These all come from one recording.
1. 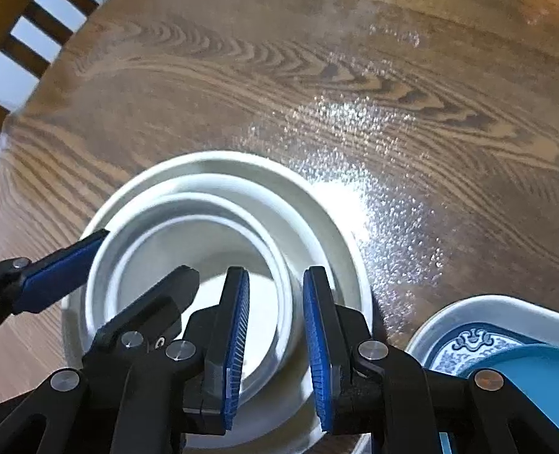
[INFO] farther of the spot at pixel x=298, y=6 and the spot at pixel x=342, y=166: The spot at pixel x=298, y=6
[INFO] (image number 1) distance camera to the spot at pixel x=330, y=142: 22.3cm
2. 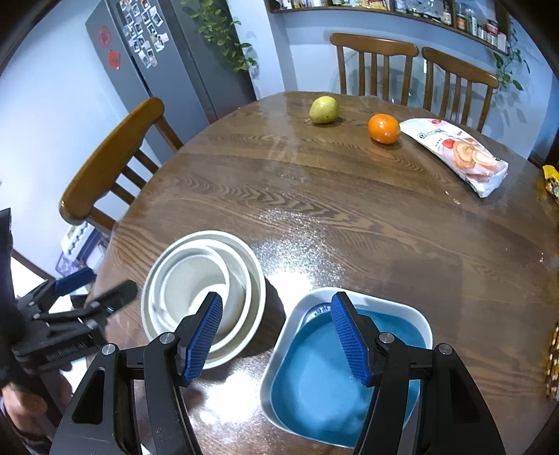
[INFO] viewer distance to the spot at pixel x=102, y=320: 10.5cm
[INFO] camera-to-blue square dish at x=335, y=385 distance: 16.1cm
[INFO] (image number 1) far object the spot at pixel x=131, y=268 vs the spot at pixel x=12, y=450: The spot at pixel x=131, y=268
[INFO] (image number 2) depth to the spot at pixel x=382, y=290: 21.3cm
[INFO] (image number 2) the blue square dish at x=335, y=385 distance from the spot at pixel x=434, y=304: 14.1cm
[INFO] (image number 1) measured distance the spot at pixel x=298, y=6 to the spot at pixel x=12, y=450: 31.7cm
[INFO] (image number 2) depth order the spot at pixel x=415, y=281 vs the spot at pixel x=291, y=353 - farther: The spot at pixel x=415, y=281
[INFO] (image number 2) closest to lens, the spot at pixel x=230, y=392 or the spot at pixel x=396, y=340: The spot at pixel x=396, y=340
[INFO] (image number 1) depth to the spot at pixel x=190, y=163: 17.0cm
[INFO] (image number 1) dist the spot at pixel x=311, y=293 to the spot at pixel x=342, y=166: 12.5cm
